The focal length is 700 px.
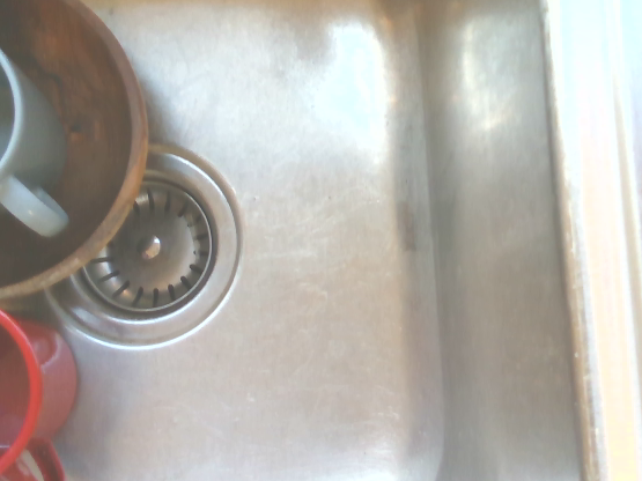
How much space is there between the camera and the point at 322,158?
301 mm

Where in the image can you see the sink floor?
(326, 297)

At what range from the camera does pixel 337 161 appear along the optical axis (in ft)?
0.99

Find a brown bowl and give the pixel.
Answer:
(95, 101)

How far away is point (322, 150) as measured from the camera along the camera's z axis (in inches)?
11.86

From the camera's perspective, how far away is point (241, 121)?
0.986 ft

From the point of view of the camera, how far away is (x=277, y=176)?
0.985 feet
